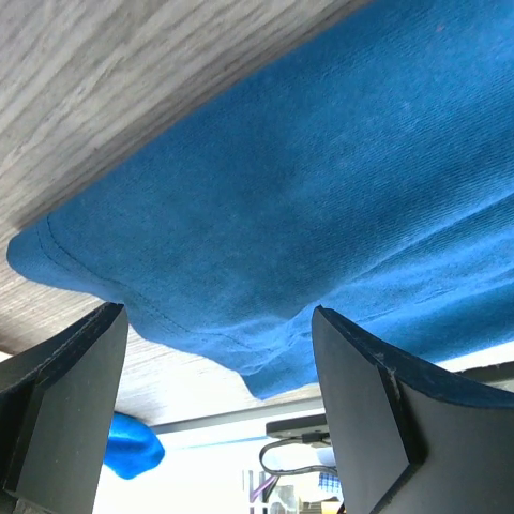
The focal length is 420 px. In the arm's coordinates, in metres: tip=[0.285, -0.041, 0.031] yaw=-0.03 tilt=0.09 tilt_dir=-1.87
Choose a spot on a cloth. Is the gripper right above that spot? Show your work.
Cloth: at (135, 450)
Spot straight below the gripper: (218, 310)
Offset right in the picture ≈ -0.076 m
Offset up in the picture ≈ -0.275 m
Picture right, in the arm's axes = (cos(yaw), sin(yaw)) = (cos(-0.03), sin(-0.03)) = (1.000, -0.030)
Picture up, in the arm's axes = (-sin(yaw), cos(yaw)) = (0.030, 1.000)
Move = offset right × picture right + offset up × picture up = -0.076 × (1.000, -0.030) + (-0.275) × (0.030, 1.000) = (-0.084, -0.273) m
Goal = tip + move = (0.285, -0.041) + (-0.084, -0.273) = (0.201, -0.314) m
Length of the move = √((-0.084)² + (-0.273)²) = 0.286 m
Lined up (within 0.02 m)? 0.286 ≥ 0.02, so no
